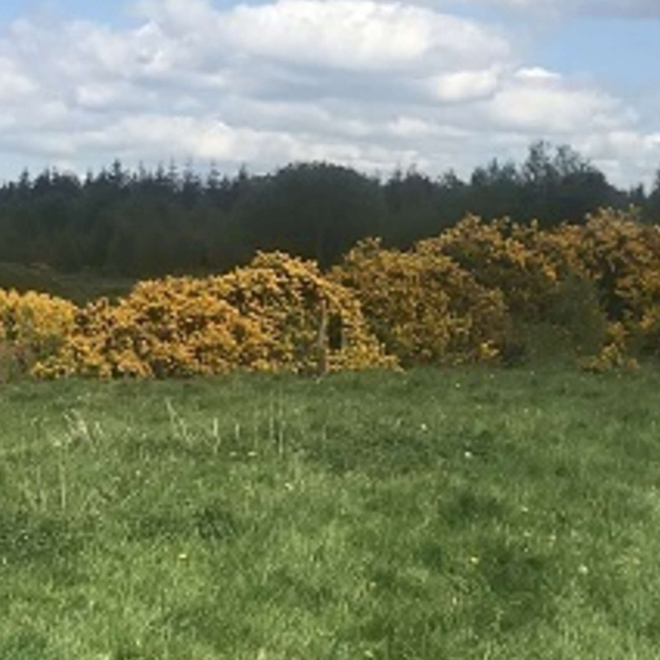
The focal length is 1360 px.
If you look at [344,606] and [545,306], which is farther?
[545,306]

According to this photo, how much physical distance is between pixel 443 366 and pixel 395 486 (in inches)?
658

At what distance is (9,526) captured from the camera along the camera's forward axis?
31.6 ft

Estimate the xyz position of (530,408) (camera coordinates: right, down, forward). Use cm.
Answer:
(269, 107, 1849)

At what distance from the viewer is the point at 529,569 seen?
9190mm

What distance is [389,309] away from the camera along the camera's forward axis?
2952 centimetres

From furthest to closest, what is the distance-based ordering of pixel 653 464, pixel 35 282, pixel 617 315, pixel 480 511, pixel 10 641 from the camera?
pixel 35 282
pixel 617 315
pixel 653 464
pixel 480 511
pixel 10 641

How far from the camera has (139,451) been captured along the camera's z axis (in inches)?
545

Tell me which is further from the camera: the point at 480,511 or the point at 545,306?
the point at 545,306

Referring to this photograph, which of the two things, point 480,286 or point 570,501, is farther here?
point 480,286

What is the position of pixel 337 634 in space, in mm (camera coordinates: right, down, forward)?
(46, 1738, 7709)

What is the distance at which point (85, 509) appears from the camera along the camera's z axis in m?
10.4

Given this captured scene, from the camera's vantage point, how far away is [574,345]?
96.8 ft

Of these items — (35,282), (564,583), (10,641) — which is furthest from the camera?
(35,282)

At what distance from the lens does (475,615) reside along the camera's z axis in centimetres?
809

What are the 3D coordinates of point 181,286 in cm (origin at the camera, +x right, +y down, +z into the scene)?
(-304, -89, 2778)

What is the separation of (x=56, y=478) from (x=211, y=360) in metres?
14.4

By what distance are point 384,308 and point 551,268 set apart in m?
4.22

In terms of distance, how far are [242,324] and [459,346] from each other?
5.29 m

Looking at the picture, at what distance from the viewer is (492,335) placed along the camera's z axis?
29.7 meters

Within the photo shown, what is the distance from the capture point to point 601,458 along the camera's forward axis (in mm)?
13612

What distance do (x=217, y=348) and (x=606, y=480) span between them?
14.7 m

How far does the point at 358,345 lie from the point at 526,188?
48538 millimetres
